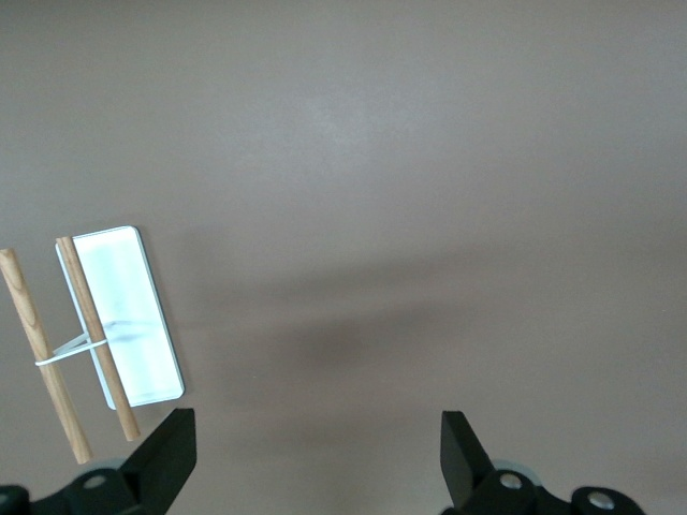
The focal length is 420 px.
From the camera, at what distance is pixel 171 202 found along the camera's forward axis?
0.523 metres

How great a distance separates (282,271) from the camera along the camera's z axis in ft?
1.767

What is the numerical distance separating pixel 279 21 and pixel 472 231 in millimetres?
343

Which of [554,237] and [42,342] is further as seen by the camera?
[554,237]

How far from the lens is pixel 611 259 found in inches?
20.97

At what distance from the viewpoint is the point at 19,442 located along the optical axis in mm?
586

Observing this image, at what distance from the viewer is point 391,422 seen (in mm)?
578

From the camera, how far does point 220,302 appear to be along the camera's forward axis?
0.547 meters

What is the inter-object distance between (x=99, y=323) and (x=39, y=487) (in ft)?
1.148

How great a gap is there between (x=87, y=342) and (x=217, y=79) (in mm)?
341

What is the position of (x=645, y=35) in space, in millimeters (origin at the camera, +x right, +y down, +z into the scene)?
(349, -265, 483)

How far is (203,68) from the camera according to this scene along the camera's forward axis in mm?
493

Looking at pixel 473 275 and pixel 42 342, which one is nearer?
pixel 42 342

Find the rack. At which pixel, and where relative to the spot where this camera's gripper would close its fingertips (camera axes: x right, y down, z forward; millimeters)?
(99, 335), offset (-258, 17, 282)

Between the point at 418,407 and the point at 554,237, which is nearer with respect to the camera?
the point at 554,237

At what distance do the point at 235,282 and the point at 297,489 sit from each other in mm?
317

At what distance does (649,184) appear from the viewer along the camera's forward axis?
0.515 metres

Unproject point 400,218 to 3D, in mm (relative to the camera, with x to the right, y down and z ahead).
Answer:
(68, -55, 525)
